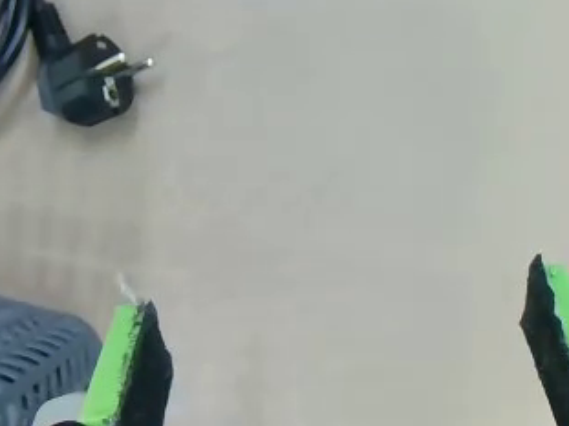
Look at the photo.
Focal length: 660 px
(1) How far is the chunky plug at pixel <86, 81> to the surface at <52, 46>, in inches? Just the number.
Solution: 1.3
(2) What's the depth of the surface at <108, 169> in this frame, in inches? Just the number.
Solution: 12.1
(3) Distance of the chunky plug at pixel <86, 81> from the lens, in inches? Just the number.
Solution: 10.6
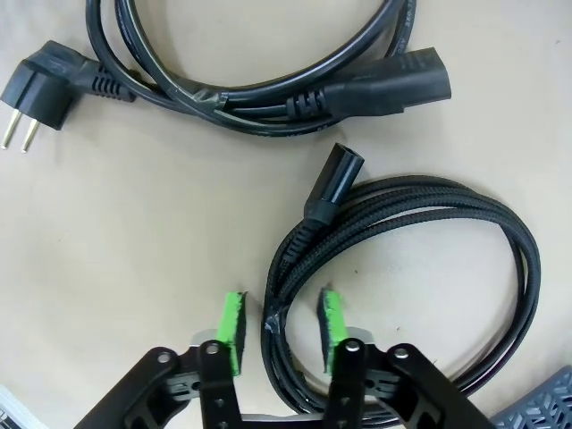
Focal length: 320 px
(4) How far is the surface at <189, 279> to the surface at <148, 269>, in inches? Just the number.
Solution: 0.9
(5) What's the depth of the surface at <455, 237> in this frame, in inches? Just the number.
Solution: 5.8
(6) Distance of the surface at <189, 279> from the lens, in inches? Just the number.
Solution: 6.3
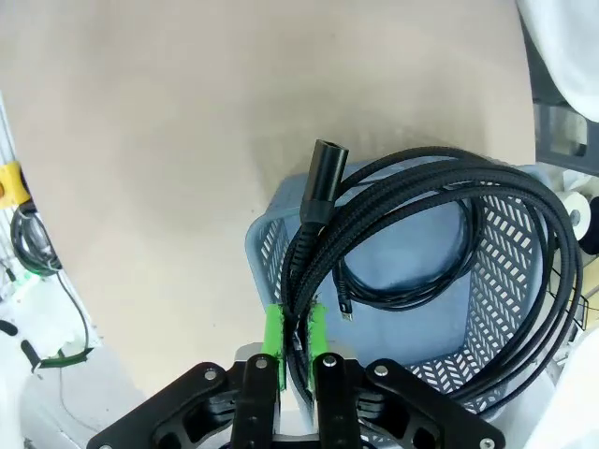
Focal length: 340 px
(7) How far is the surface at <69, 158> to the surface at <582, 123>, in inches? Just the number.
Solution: 50.7
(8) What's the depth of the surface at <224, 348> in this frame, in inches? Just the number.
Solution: 16.4
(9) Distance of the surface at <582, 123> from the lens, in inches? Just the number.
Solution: 30.4
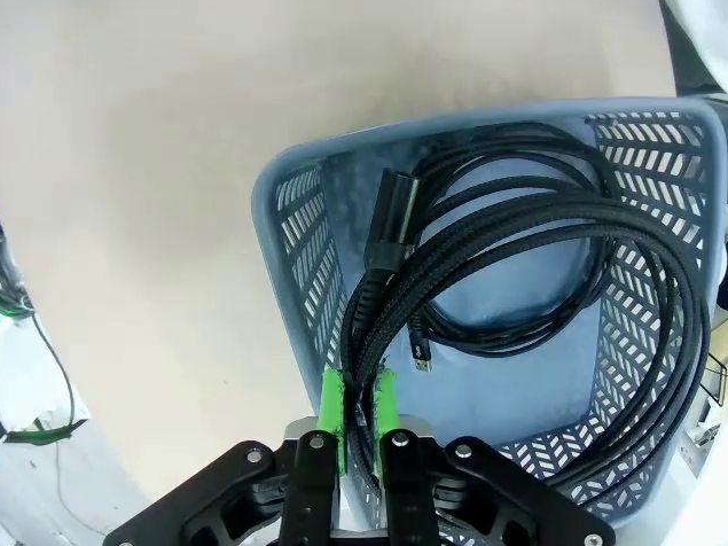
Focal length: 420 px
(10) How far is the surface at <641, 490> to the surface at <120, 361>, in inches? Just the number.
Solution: 18.0
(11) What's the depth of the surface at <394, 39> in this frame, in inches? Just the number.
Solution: 9.4
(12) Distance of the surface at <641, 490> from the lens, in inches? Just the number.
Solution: 9.5
